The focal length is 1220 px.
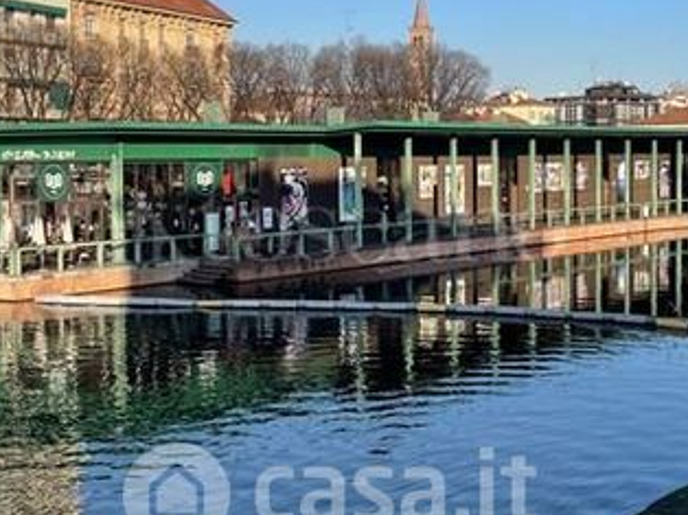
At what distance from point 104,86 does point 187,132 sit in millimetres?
35031

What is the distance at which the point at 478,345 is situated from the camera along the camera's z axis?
3065cm

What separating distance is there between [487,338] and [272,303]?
805 centimetres

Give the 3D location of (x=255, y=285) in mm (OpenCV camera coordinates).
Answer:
(-3139, 1001, 43232)

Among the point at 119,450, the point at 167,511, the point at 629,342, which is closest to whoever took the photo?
the point at 167,511

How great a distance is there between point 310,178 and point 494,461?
3425cm

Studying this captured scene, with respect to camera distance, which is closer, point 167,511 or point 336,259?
point 167,511

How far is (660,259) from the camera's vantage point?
5485cm

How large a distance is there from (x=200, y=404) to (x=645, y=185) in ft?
183

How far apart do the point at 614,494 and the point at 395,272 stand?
32.7 meters

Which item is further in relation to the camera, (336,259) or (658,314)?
(336,259)

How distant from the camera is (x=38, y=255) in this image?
4165 cm

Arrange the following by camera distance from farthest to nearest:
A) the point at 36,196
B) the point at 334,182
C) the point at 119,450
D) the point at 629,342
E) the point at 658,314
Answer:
the point at 334,182, the point at 36,196, the point at 658,314, the point at 629,342, the point at 119,450

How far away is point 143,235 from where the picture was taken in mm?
45848

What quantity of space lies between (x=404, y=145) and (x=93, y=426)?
116ft

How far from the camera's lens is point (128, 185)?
4563 centimetres

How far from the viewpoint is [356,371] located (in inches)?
1061

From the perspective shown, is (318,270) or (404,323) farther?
(318,270)

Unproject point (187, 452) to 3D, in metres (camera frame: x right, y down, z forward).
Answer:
(-2.48, 3.08, 19.38)

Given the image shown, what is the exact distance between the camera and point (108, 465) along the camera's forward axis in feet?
60.9

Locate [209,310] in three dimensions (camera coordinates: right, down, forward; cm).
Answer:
(-404, 157, 3670)

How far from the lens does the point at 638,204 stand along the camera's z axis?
7177 cm

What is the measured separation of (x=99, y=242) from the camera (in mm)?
42250
